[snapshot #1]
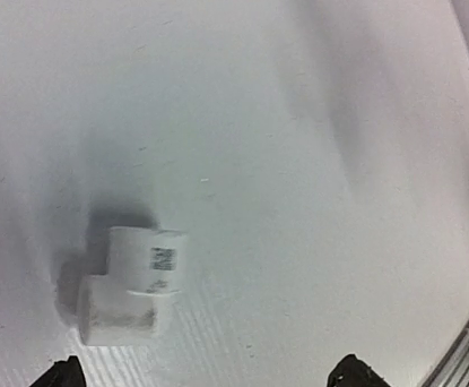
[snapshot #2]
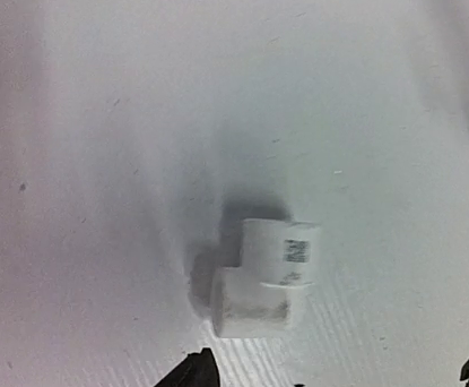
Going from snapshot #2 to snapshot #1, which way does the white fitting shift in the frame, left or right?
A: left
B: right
A
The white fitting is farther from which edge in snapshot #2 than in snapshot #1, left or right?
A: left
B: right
A
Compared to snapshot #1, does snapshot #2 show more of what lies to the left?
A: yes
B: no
A
